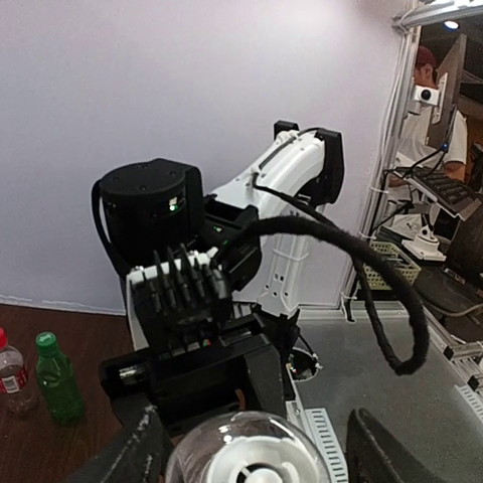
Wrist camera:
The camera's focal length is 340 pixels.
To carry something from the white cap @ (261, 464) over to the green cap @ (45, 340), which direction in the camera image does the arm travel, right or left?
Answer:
Left.
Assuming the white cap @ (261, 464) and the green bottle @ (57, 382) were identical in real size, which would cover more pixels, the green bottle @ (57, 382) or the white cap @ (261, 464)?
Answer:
The white cap.
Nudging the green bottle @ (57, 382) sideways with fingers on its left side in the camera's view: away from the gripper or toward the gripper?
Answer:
Toward the gripper.
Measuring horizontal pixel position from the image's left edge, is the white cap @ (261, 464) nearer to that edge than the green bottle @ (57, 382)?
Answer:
No.
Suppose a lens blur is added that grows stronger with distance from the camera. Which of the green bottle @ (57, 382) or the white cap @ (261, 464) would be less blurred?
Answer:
The white cap.
